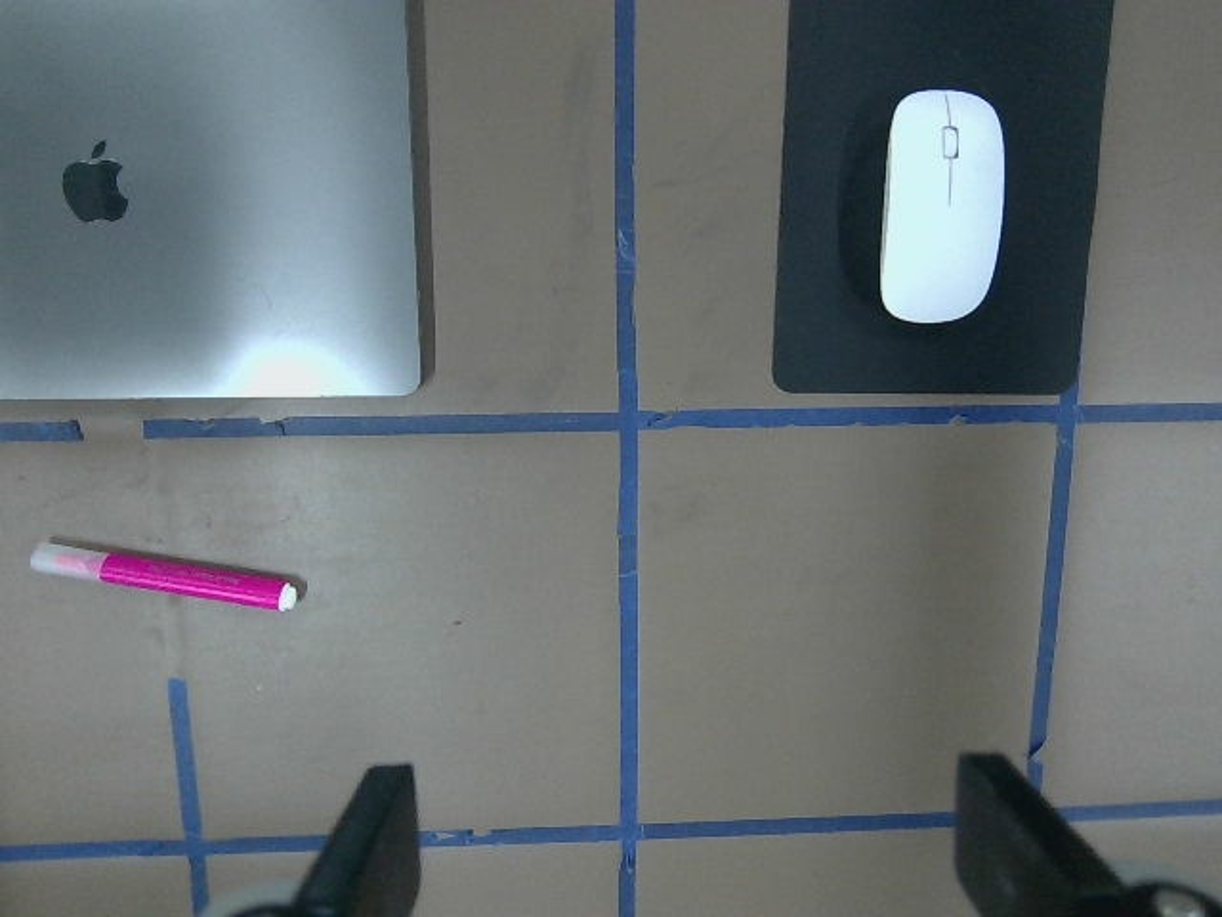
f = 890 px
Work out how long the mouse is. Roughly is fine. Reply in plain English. That's around 11 cm.
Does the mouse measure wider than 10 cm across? no
